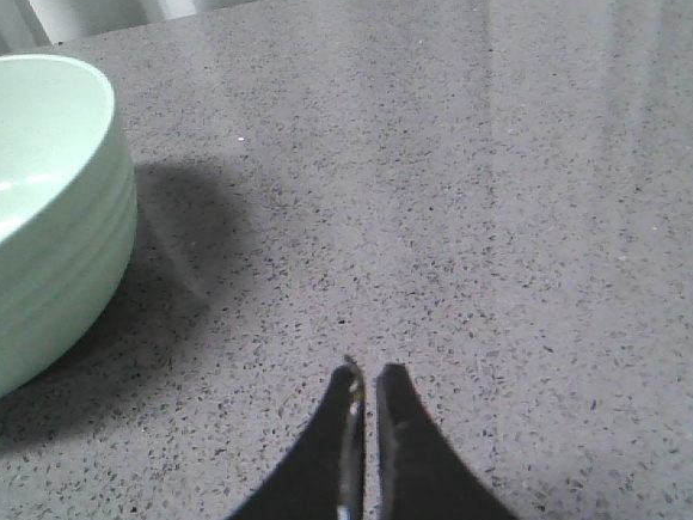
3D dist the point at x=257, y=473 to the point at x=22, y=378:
10.2cm
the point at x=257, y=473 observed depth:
22.2cm
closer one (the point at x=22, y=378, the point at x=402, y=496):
the point at x=402, y=496
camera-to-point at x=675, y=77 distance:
35.6cm
